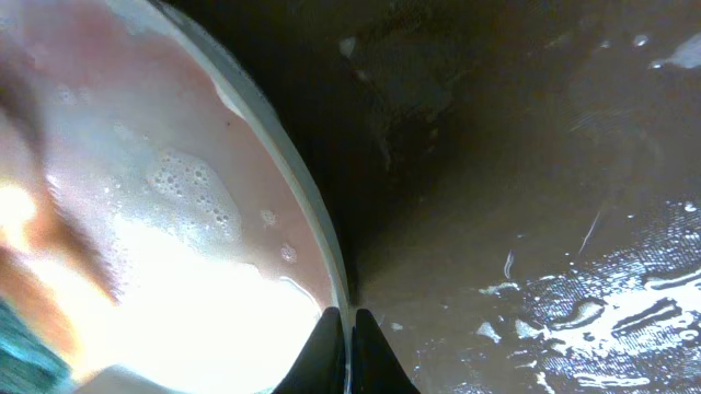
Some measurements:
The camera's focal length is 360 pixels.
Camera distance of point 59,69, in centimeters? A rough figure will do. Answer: It's about 11 centimeters away.
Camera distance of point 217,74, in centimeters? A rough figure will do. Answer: It's about 9 centimeters away.
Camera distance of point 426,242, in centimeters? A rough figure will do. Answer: It's about 9 centimeters away.
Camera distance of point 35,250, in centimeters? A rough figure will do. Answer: It's about 15 centimeters away.
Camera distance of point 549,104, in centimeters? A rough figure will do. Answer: It's about 7 centimeters away.
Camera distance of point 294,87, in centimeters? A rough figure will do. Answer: It's about 8 centimeters away.
